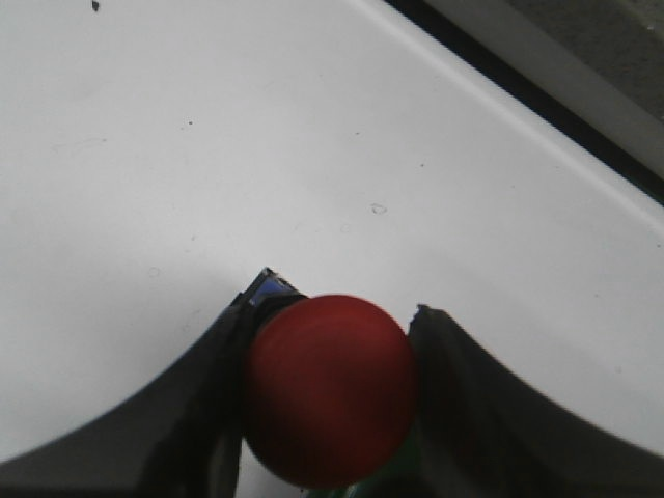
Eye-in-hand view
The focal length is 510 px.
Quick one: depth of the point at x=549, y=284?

approx. 31.8cm

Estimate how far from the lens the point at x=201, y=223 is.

approx. 26.9cm

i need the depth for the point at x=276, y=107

approx. 29.2cm

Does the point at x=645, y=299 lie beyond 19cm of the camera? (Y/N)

Y

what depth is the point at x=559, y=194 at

approx. 33.2cm

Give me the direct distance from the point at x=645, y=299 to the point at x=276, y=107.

approx. 26.5cm

